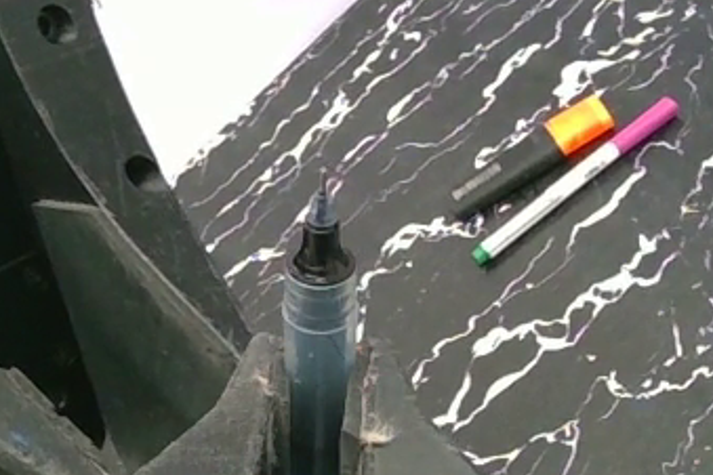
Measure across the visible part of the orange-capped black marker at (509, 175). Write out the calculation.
Real size ≈ 10.6 cm
Edge pixels: (454, 214), (606, 108)
Apparent size = sqrt((606 - 454)^2 + (214 - 108)^2) = 185 px
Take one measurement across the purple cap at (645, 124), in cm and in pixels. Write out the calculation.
Real size ≈ 4.0 cm
Edge pixels: (617, 147), (674, 103)
Apparent size = sqrt((674 - 617)^2 + (147 - 103)^2) = 72 px
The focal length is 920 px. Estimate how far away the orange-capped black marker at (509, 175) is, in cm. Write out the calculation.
Depth = focal length * real size / apparent size = 920 * 10.6 / 185 = 52.7 cm
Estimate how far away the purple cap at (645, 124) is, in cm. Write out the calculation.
Depth = focal length * real size / apparent size = 920 * 4.0 / 72 = 51.1 cm
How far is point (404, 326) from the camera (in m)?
0.515
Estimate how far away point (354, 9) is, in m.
0.757
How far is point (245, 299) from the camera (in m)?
0.597
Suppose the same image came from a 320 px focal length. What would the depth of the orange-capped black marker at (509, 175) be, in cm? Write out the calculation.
Depth = focal length * real size / apparent size = 320 * 10.6 / 185 = 18.3 cm
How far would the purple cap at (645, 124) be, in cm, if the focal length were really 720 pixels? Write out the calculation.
Depth = focal length * real size / apparent size = 720 * 4.0 / 72 = 40.0 cm
